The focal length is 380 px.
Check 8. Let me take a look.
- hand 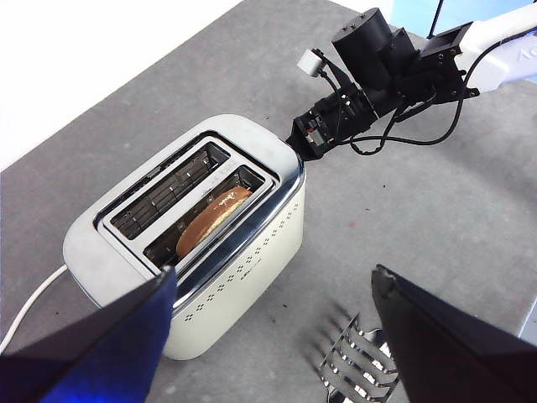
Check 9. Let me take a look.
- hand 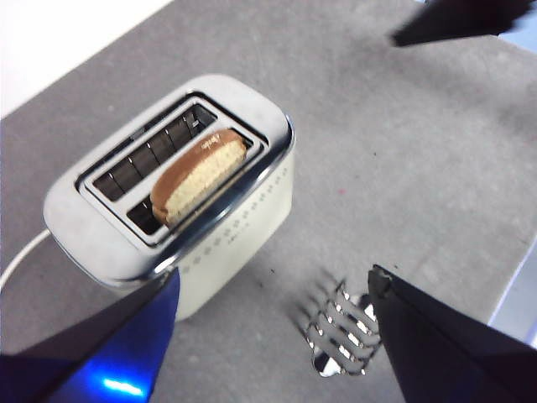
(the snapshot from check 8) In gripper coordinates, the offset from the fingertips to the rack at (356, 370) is ten centimetres to the right, twenty-eight centimetres down and twenty-five centimetres forward.
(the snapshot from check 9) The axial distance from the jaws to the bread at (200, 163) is twenty-one centimetres.
